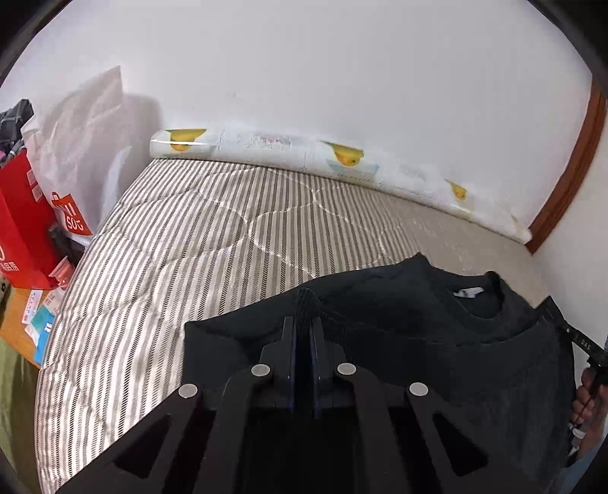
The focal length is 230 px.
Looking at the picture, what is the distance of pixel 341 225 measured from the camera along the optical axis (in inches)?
10.45

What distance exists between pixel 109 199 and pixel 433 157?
564mm

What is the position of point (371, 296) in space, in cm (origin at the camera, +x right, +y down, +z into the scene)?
(5.7, 2.7, 18.3)

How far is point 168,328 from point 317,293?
11.8cm

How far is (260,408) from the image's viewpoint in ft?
0.20

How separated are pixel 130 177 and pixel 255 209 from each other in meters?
0.24

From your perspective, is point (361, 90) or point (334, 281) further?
point (361, 90)

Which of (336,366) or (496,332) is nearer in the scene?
(336,366)

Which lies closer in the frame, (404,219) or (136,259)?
(136,259)

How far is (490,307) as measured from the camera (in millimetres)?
209

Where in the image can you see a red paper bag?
[23, 228]

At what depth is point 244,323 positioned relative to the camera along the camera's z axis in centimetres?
14.8

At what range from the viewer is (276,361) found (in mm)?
80

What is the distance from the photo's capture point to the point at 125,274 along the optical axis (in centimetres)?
16.6

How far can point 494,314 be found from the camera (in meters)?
0.20

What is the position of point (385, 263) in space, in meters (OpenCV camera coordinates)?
(0.090, 0.001, 0.241)

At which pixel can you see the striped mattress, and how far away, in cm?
[198, 243], 20.6 cm

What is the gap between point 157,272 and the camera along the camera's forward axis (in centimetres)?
17.6

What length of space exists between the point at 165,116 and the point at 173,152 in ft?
0.29

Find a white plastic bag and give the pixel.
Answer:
(84, 125)
